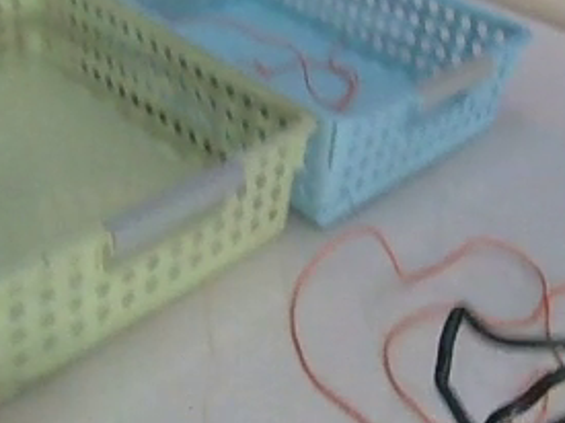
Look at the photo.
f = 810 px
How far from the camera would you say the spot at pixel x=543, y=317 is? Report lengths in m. 0.450 m
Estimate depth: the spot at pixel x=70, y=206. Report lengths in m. 0.485 m
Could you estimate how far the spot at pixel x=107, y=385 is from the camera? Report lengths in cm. 39.2 cm
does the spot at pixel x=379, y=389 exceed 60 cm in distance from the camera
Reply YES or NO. NO
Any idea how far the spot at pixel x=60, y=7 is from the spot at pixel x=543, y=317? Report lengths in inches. 15.3 in
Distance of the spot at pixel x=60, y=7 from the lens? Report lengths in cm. 57.5 cm
